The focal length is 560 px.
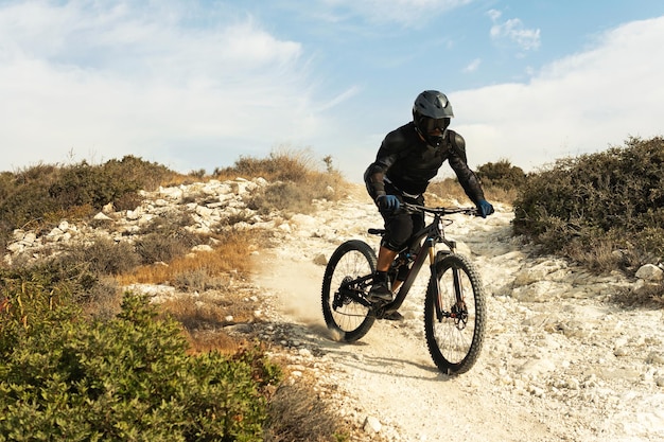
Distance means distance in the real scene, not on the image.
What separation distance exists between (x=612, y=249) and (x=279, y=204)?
28.0 feet

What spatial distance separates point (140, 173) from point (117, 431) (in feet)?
53.7

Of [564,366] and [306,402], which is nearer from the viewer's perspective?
[306,402]

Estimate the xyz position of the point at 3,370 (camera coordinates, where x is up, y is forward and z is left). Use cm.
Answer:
(-82, 309, 180)

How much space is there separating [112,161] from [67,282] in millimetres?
12604

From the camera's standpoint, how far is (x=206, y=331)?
6.36m

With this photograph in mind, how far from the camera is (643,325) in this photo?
594 cm

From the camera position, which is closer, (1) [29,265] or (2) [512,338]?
(2) [512,338]

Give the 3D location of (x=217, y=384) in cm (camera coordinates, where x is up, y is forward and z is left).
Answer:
(-90, 310, 63)

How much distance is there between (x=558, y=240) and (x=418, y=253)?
4260 millimetres

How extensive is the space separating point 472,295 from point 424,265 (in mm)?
4946

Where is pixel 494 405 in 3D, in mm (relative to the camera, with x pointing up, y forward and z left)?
(-1559, 4758, -1375)

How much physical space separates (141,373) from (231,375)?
1.66 feet

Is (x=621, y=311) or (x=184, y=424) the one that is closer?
(x=184, y=424)

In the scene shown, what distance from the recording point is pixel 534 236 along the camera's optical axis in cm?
962

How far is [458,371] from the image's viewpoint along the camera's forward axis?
512 centimetres

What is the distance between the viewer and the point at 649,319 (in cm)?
607

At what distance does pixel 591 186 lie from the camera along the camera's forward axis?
360 inches

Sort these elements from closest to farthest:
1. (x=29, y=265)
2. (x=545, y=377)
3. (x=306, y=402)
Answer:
(x=306, y=402) < (x=545, y=377) < (x=29, y=265)

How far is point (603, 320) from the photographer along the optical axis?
626cm

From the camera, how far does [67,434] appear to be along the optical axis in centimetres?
260

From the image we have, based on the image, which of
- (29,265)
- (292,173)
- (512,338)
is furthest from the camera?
(292,173)

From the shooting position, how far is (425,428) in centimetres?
435
